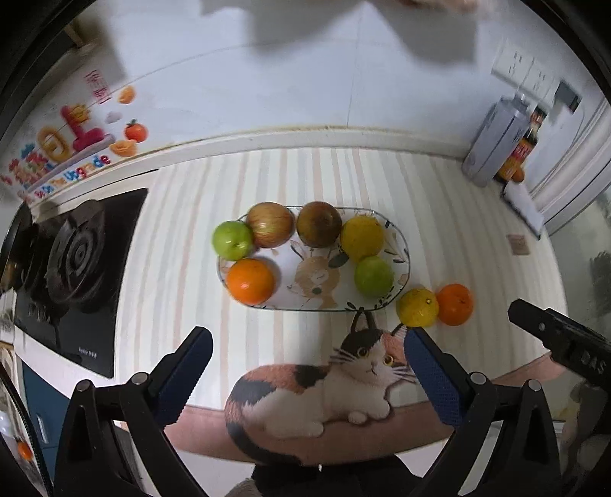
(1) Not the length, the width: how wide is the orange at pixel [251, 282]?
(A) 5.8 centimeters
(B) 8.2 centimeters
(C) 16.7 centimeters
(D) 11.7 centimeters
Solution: A
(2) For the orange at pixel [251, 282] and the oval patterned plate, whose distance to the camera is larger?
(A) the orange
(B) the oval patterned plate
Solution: B
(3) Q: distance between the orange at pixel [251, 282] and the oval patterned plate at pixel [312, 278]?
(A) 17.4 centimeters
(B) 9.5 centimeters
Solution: B
